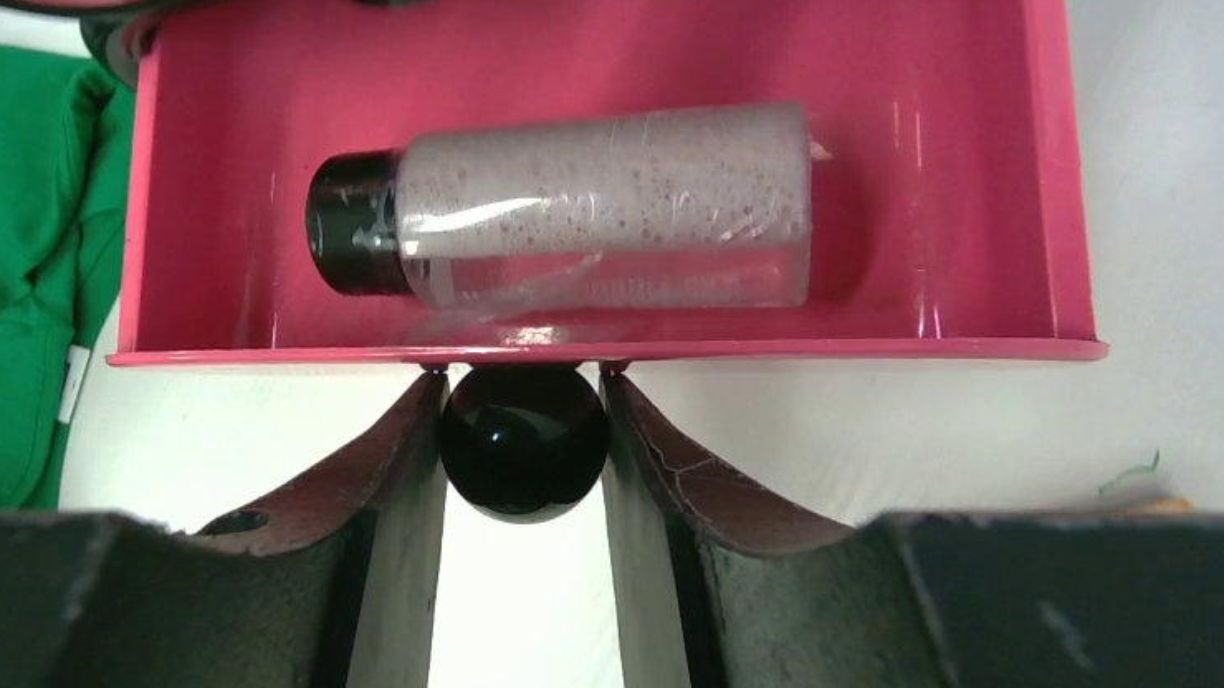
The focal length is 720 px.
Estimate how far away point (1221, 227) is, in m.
0.177
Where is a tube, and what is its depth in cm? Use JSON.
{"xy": [602, 204], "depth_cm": 11.1}
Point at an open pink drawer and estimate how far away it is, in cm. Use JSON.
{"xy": [925, 105], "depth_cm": 13.1}
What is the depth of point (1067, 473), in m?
0.181
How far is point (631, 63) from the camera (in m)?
0.150
